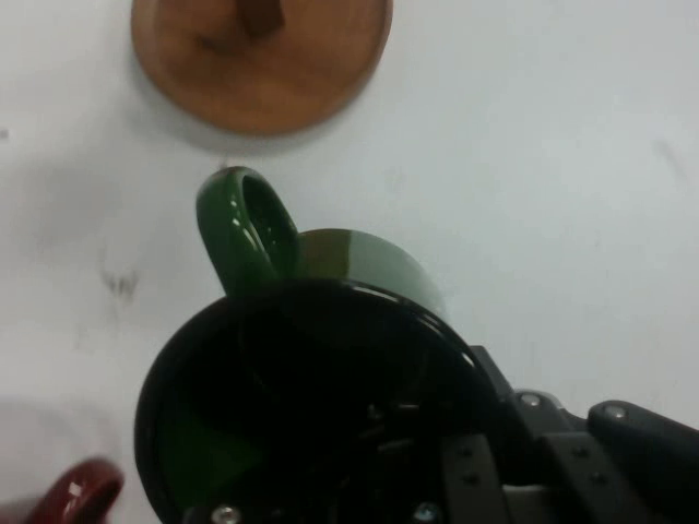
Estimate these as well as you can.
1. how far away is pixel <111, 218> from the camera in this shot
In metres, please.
0.367 m
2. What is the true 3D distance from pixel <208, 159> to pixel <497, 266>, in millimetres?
170 mm
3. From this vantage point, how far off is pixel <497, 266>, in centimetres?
34.5 cm
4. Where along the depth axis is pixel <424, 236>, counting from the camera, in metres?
0.352 m
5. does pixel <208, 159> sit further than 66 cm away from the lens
nope
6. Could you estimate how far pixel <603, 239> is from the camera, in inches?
13.6 in
